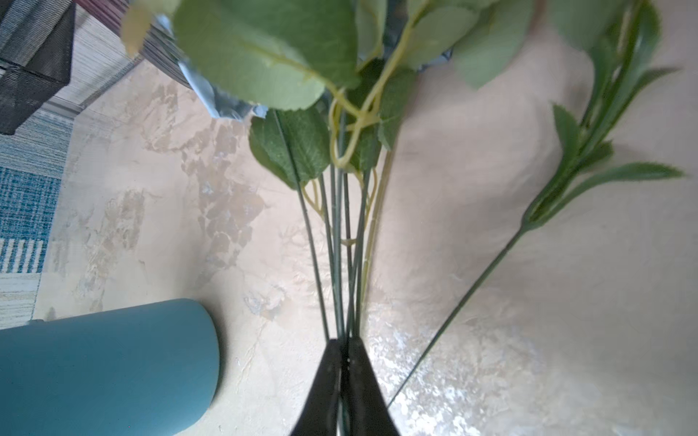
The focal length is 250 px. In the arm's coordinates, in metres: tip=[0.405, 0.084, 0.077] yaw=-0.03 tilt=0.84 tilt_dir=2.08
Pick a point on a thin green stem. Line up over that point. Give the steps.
Thin green stem: pixel (522, 230)
Going straight down, the gripper lands at: (396, 328)
Gap right in the picture ≈ 0.068 m
Gap up in the picture ≈ 0.050 m
Picture right, in the arm's axes = (cos(yaw), sin(yaw)) = (cos(-0.03), sin(-0.03)) = (1.000, -0.030)
Picture up, in the arm's axes = (-sin(yaw), cos(yaw)) = (0.030, 1.000)
Move = gap right × picture right + gap up × picture up = 0.068 × (1.000, -0.030) + 0.050 × (0.030, 1.000) = (0.070, 0.048) m
Target = tip + move = (0.405, 0.084) + (0.070, 0.048) = (0.475, 0.132) m
Distance to move = √(0.070² + 0.048²) = 0.085 m
Lined up before the move (within 0.02 m)? 0.085 ≥ 0.02, so no
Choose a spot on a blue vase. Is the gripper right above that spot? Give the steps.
Blue vase: pixel (110, 373)
Going straight down, the gripper lands at: (396, 328)
Gap right in the picture ≈ -0.163 m
Gap up in the picture ≈ -0.030 m
Picture right, in the arm's axes = (cos(yaw), sin(yaw)) = (cos(-0.03), sin(-0.03)) = (1.000, -0.030)
Picture up, in the arm's axes = (-sin(yaw), cos(yaw)) = (0.030, 1.000)
Move = gap right × picture right + gap up × picture up = -0.163 × (1.000, -0.030) + (-0.030) × (0.030, 1.000) = (-0.164, -0.025) m
Target = tip + move = (0.405, 0.084) + (-0.164, -0.025) = (0.241, 0.059) m
Distance to move = √((-0.164)² + (-0.025)²) = 0.166 m
Lined up (within 0.02 m)? 0.166 ≥ 0.02, so no
